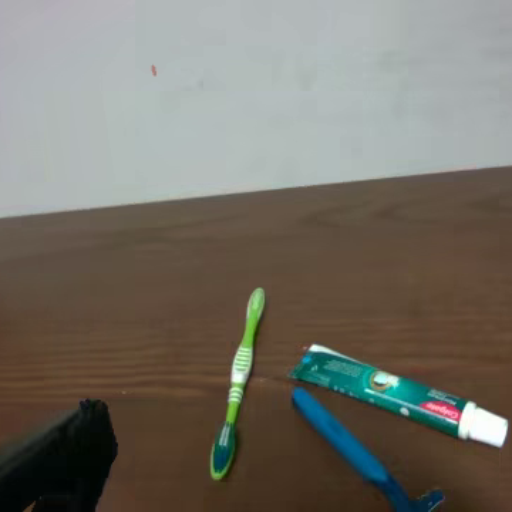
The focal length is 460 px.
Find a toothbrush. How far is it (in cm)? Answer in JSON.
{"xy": [224, 445], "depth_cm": 27.4}
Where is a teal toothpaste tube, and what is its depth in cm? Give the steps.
Pixel: (327, 369)
Edge pixels: (301, 359), (506, 434)
Size in the image = sqrt((506 - 301)^2 + (434 - 359)^2) = 218 px
True size ≈ 14.0 cm
Distance from the camera = focal length * true size / size in the image = 460 * 14.0 / 218 = 29.5 cm
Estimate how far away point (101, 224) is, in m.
0.587
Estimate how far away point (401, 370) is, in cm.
32.3
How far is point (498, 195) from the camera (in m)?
0.533
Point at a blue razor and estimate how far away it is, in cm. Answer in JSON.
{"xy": [322, 420], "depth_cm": 27.8}
